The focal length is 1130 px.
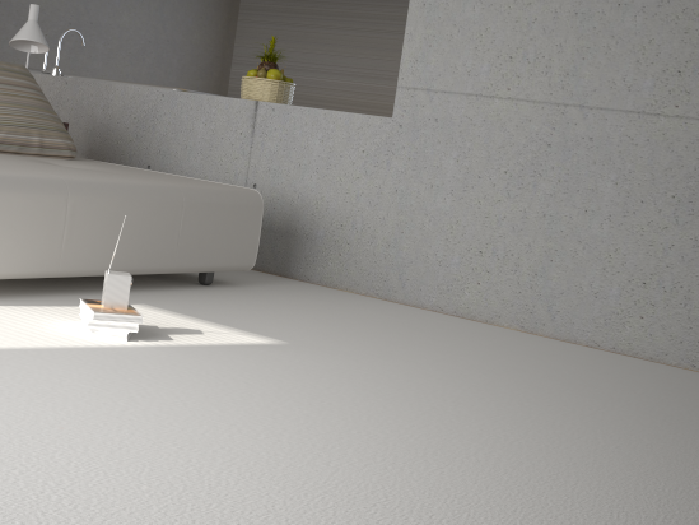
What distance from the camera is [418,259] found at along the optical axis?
6219mm

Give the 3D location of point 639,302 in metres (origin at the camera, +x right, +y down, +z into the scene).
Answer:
(1.42, 0.19, 5.60)

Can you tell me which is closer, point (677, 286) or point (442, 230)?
point (677, 286)

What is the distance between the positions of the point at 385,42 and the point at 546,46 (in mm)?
5292

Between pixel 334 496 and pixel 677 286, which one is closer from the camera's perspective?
pixel 334 496

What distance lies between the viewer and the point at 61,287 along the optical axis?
5094 mm

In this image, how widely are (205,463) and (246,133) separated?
13.8ft

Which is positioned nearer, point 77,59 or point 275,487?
point 275,487

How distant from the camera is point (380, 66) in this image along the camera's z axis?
11.0 m

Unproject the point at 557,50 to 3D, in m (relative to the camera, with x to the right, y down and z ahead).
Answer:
(1.06, -1.09, 5.79)

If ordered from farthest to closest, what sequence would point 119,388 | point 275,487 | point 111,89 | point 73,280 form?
point 111,89 → point 73,280 → point 119,388 → point 275,487

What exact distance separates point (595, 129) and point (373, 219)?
4.43ft

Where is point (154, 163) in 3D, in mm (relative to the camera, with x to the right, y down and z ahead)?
(-1256, -636, 7183)

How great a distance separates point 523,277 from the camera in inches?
233

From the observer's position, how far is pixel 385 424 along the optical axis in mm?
3477

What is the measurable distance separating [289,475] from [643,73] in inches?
138

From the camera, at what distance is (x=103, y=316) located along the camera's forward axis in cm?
410

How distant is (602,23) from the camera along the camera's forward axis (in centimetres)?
567

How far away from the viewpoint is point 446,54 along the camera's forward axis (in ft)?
20.1

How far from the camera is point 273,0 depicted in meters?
11.6

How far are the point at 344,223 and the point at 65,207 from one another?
2.09 meters

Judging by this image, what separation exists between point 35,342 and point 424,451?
4.82 ft

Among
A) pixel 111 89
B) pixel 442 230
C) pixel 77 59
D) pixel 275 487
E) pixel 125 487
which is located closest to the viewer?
pixel 125 487
